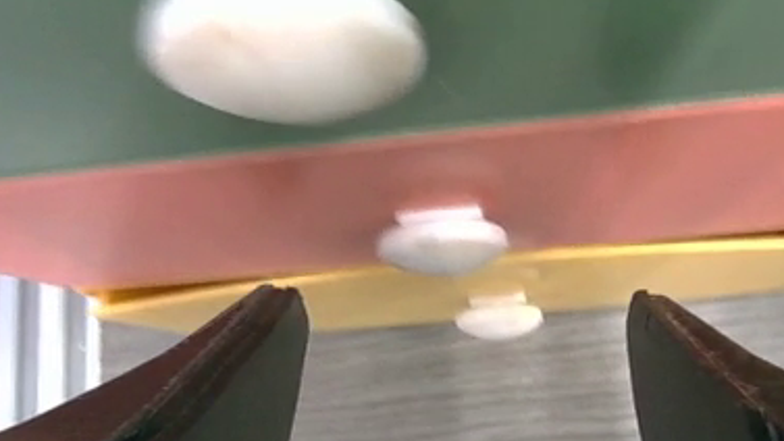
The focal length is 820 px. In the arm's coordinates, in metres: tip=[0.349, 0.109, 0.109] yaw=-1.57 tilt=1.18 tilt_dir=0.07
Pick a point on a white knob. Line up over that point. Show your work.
White knob: at (275, 42)
Going straight down, the gripper lands at: (463, 314)
Offset right in the picture ≈ 0.002 m
Offset up in the picture ≈ 0.005 m
Picture right, in the arm's axes = (cos(yaw), sin(yaw)) = (cos(-1.57), sin(-1.57)) = (0.001, -1.000)
Picture up, in the arm's axes = (-sin(yaw), cos(yaw)) = (1.000, 0.001)
Move = offset right × picture right + offset up × picture up = 0.002 × (0.001, -1.000) + 0.005 × (1.000, 0.001) = (0.005, -0.002) m
Goal = tip + move = (0.349, 0.109) + (0.005, -0.002) = (0.354, 0.107) m
Distance to move = √(0.005² + (-0.002)²) = 0.005 m
Lined up to begin with (within 0.02 m)? 0.005 < 0.02, so yes
